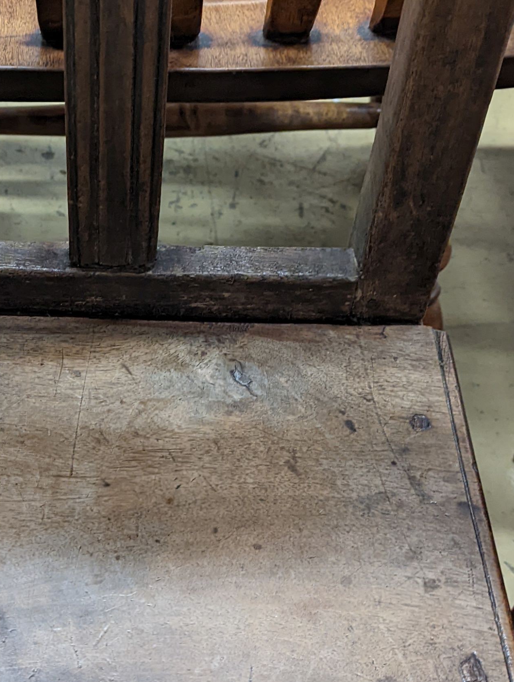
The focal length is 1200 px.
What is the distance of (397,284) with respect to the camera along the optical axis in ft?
2.91

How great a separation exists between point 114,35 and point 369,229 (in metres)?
0.24

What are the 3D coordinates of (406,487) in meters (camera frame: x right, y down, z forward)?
(0.10, 0.10, 0.81)

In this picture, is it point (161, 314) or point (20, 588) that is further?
point (161, 314)

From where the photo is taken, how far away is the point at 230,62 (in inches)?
40.8

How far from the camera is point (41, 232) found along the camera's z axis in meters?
1.63

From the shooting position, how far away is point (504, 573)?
1.43 m

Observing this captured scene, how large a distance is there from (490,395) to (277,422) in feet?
2.55

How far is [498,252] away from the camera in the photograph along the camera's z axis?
5.59 feet

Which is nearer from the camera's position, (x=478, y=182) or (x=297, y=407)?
(x=297, y=407)

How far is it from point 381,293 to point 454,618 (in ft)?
0.80

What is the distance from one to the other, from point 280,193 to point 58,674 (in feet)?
3.66

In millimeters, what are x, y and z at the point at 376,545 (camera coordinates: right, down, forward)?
(76, 130, 785)

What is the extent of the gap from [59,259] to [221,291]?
12 cm

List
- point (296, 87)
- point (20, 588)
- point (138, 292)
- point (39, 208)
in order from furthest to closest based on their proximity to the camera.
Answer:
point (39, 208) > point (296, 87) > point (138, 292) > point (20, 588)

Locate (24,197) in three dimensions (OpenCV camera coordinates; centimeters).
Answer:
(-33, -20, 167)

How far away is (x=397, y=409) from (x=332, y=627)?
173mm

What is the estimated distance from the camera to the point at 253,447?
0.82 meters

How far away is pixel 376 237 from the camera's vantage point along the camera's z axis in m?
0.85

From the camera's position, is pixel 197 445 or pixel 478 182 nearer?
pixel 197 445

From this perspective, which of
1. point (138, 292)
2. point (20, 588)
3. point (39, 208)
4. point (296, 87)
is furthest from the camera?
point (39, 208)

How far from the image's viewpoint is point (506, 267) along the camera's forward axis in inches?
66.5

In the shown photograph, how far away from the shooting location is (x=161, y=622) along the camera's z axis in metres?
0.73
